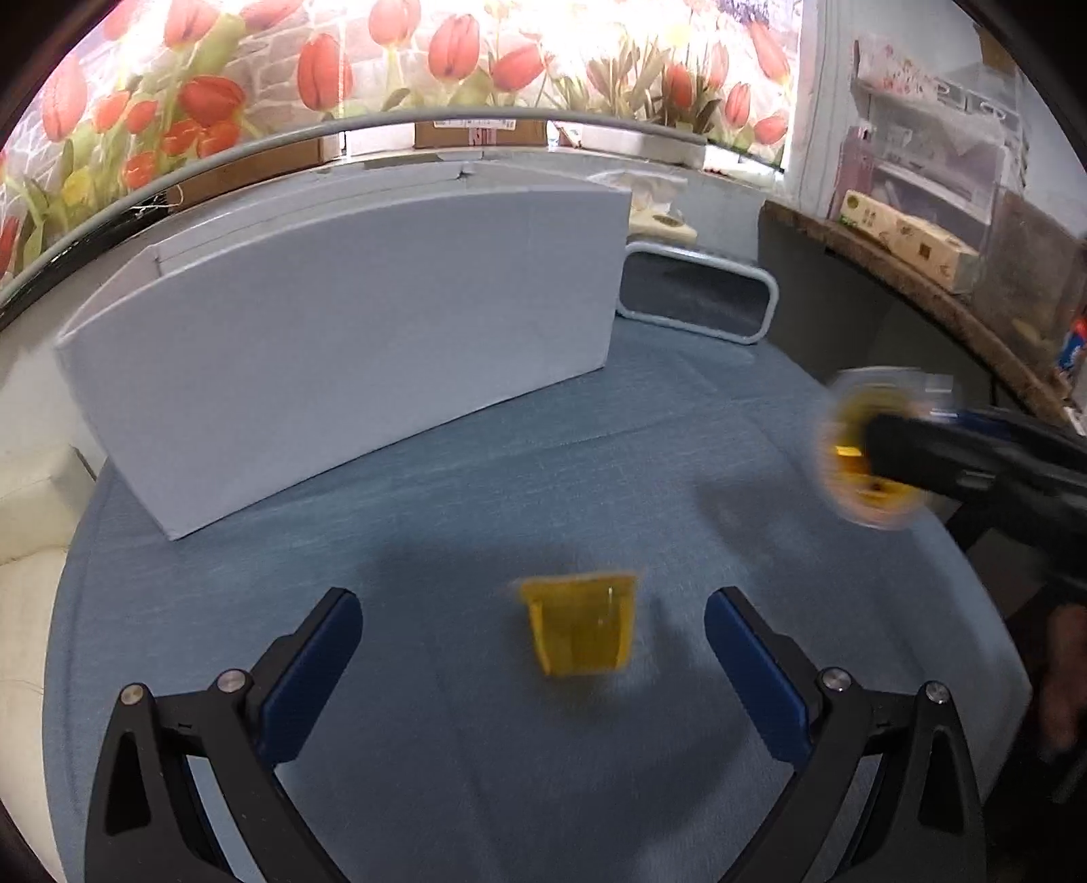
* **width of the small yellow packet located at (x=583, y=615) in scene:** 3.4 centimetres.
